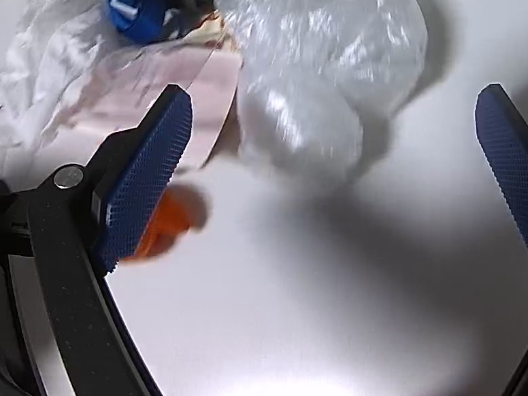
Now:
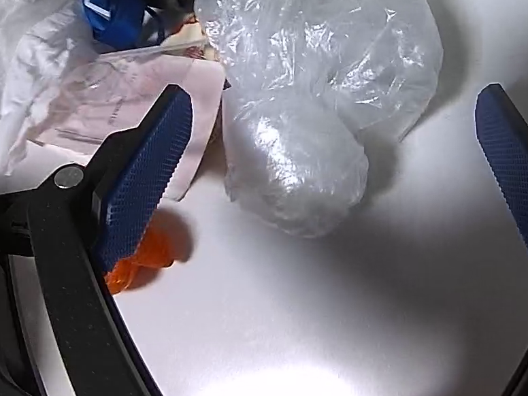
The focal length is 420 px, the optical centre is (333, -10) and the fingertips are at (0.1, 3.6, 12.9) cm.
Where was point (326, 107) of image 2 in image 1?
[326, 78]
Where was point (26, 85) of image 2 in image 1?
[58, 75]
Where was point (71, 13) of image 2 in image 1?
[98, 13]
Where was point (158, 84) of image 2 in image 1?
[175, 76]
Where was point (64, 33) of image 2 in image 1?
[93, 29]
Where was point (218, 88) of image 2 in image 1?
[234, 72]
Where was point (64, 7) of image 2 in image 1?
[92, 8]
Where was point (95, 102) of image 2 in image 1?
[122, 89]
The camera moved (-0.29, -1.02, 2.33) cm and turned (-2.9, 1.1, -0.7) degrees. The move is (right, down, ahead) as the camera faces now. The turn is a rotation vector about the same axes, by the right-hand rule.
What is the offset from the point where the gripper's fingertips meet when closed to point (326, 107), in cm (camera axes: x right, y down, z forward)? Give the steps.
Match in image 1: (326, 78)
Lens distortion: small
Corrected for the turn = (326, 78) rotated by (2.9, -1.1, 0.7) degrees = (317, 56)
Disparity in y = 56 - 107 = -51 px
Pixels from centre = 56 - (-10) = 66 px
Depth = (focal length * move down - pixels from centre * move ahead) / disparity = (420 * (-1.02) - 66 * 2.33) / (-51) = (-428.4 - 153.78) / (-51) = -582.18 / (-51) = 11.4 cm
Right of the camera = (x - centre x) * depth / focal length = (326 - 333) * 11.4 / 420 = -0.2 cm
Down from the camera = (y - centre y) * depth / focal length = (107 - (-10)) * 11.4 / 420 = 3.2 cm
From the fingertips = (right, down, depth) - fingertips = (-0.2, 3.2, 11.4) - (0.1, 3.6, 12.9) = (-0.3, -0.4, -1.5) cm
If I closed now, would that point be between the fingertips? yes
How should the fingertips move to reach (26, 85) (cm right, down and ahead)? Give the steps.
Match in image 1: (58, 75)
Lens distortion: too large to triangulate
Depth ~ 13.8 cm
Right of the camera ~ -12.9 cm
Down from the camera ~ 4.0 cm
From the fingertips = (right, down, depth) - fingertips = (-12.9, 4.0, 13.8) - (0.1, 3.6, 12.9) = (-13.0, 0.4, 0.9) cm
If I closed now, would that point be between the fingertips? no
